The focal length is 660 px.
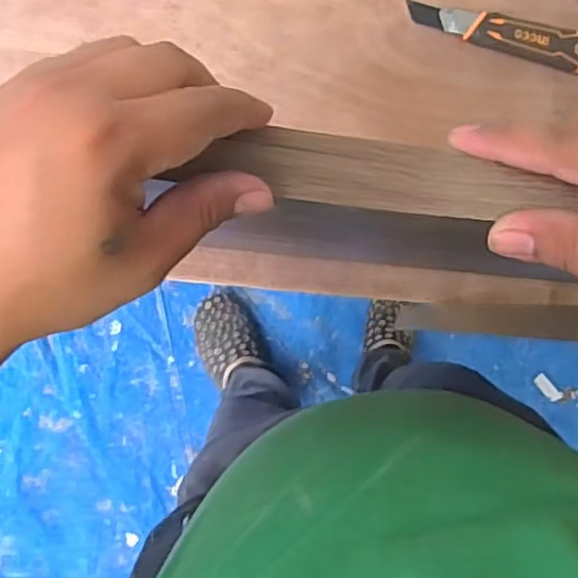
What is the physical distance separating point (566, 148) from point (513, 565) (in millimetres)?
145

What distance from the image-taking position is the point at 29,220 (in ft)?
0.66

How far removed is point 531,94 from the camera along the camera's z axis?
0.68 metres

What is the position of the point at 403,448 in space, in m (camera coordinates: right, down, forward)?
(0.052, 0.071, 0.312)

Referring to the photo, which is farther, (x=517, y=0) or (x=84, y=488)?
(x=84, y=488)

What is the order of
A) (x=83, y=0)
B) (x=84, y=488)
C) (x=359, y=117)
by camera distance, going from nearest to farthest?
(x=83, y=0) < (x=359, y=117) < (x=84, y=488)

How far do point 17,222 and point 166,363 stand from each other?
1.09m

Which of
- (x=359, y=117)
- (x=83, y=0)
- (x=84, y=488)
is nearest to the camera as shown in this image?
(x=83, y=0)

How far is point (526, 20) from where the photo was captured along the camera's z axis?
0.68 m

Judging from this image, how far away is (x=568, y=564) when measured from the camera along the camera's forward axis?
0.740 feet

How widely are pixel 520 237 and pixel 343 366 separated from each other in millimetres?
1062

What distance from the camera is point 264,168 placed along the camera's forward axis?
0.27m

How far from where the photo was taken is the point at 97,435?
1.27 m

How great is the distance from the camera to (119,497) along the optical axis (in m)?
1.28

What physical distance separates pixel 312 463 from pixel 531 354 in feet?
3.73

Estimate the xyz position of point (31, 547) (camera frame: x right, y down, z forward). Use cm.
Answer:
(-45.6, 44.9, 125.4)

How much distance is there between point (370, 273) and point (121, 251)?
19.19 inches

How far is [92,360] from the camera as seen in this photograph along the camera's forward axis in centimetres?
124.5

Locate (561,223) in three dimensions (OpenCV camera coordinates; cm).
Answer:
(10.4, -2.6, 24.8)

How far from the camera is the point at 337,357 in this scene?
1.31 m

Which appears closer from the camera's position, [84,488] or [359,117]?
[359,117]
